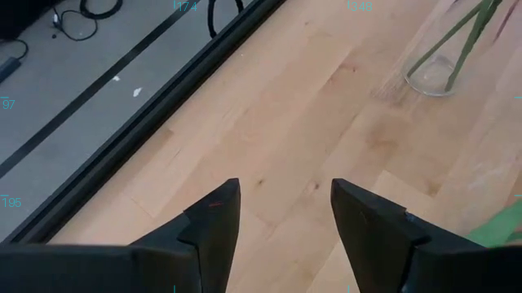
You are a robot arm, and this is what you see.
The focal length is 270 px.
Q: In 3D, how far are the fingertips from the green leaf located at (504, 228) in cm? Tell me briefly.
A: I estimate 19.4 cm.
